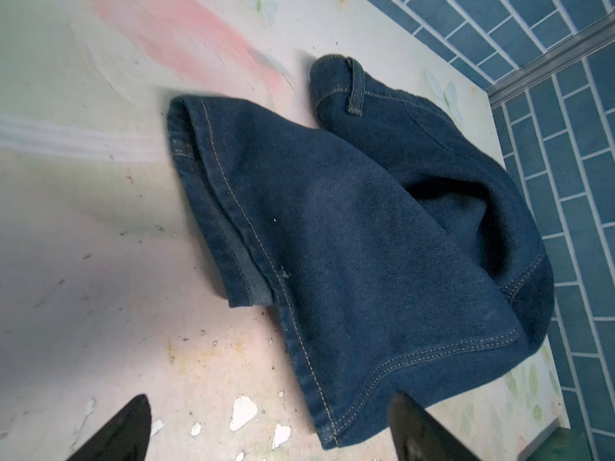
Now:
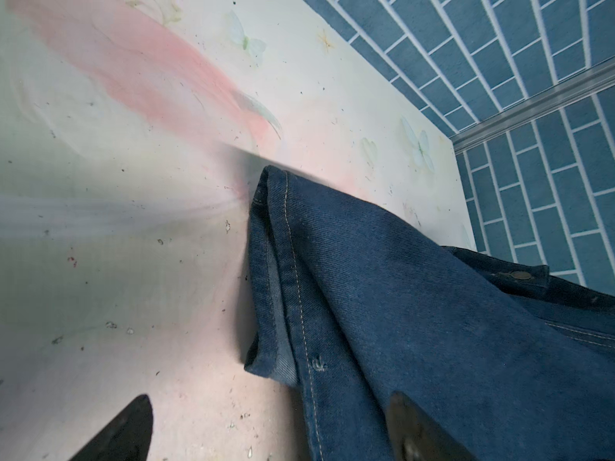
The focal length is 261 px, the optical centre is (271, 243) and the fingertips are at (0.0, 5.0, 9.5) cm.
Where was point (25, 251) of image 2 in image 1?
[98, 169]
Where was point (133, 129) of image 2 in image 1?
[168, 82]
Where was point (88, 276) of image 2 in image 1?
[141, 191]
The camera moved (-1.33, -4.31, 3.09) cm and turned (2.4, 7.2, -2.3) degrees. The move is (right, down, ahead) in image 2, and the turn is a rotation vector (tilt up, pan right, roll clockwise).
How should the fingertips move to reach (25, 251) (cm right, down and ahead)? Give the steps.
Same point in image 1: (98, 169)
Lens distortion: small
Without the rotation = (98, 169) rotated by (-2.4, -7.2, 2.3) degrees = (52, 166)
Parallax in y = 166 − 251 = -85 px
Pixels from centre = 166 − 243 = -77 px
Depth = (focal length × move down − pixels from centre × move ahead) ÷ parallax = (261 × (-4.31) − (-77) × 3.09) ÷ (-85) = (-1124.91 − (-237.93)) ÷ (-85) = -886.98 ÷ (-85) = 10.4 cm
Right of the camera = (x − centre x) × depth ÷ focal length = (25 − 271) × 10.4 ÷ 261 = -9.8 cm
Down from the camera = (y − centre y) × depth ÷ focal length = (251 − 243) × 10.4 ÷ 261 = 0.3 cm
From the fingertips = (right, down, depth) − fingertips = (-9.8, 0.3, 10.4) − (0.0, 5.0, 9.5) = (-9.8, -4.7, 0.9) cm
Between the fingers? no
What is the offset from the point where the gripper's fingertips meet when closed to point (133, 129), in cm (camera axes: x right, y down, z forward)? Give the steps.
Same point in image 1: (168, 82)
Lens distortion: small, but non-square pixels can throw off triangulation
Depth by eye ≈ 15.2 cm
Right of the camera ≈ -8.0 cm
Down from the camera ≈ -6.3 cm
From the fingertips = (right, down, depth) − fingertips = (-8.0, -6.3, 15.2) − (0.0, 5.0, 9.5) = (-8.0, -11.3, 5.7) cm
Between the fingers? no
